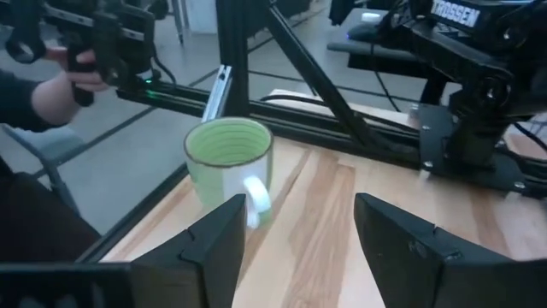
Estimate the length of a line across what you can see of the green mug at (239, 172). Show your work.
True span ≈ 7.8 cm
Edges: (189, 171), (271, 173)
Span in the image = √((271 - 189)² + (173 - 171)²) = 82 px
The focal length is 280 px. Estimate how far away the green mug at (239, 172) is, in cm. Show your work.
Distance from the camera = focal length · true span / span in the image = 280 · 7.8 / 82 = 26.6 cm
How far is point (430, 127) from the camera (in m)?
0.453
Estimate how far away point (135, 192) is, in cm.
139.9
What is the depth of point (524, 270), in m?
0.041
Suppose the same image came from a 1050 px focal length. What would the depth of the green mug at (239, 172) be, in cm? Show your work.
Distance from the camera = focal length · true span / span in the image = 1050 · 7.8 / 82 = 99.9 cm
